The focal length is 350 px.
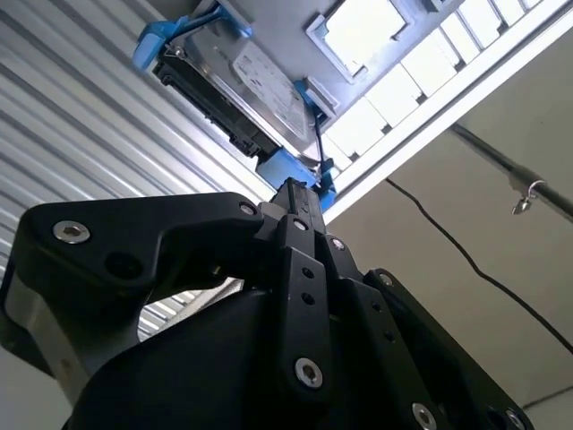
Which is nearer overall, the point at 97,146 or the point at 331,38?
the point at 331,38

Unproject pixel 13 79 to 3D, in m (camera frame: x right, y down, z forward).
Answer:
(-0.236, -0.120, 0.302)

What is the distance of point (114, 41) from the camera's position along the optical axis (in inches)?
11.33

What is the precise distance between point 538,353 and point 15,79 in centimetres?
229.6

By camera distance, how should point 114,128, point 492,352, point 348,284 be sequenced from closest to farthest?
1. point 348,284
2. point 114,128
3. point 492,352

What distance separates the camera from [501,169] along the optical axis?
524 mm

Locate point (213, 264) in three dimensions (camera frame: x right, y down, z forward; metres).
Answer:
(-0.022, 0.014, 0.103)

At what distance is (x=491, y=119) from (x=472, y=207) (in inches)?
13.28

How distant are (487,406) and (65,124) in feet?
1.226

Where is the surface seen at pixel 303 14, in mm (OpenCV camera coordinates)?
(12, -158, 273)

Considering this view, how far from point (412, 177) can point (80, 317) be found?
4.269 feet

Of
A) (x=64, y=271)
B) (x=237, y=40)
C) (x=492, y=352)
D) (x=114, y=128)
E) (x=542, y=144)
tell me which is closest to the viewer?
(x=64, y=271)

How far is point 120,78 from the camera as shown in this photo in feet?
0.995

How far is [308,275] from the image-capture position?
0.303ft

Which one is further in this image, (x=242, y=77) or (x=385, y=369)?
(x=242, y=77)

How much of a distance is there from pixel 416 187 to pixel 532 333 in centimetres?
108.9

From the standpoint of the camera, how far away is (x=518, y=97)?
1.111 metres

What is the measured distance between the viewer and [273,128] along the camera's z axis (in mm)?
178

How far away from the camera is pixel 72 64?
0.296m

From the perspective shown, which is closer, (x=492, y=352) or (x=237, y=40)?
(x=237, y=40)

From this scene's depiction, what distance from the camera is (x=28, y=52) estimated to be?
29.1 cm

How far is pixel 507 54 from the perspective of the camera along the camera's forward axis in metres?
0.300

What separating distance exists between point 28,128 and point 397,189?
1155 mm
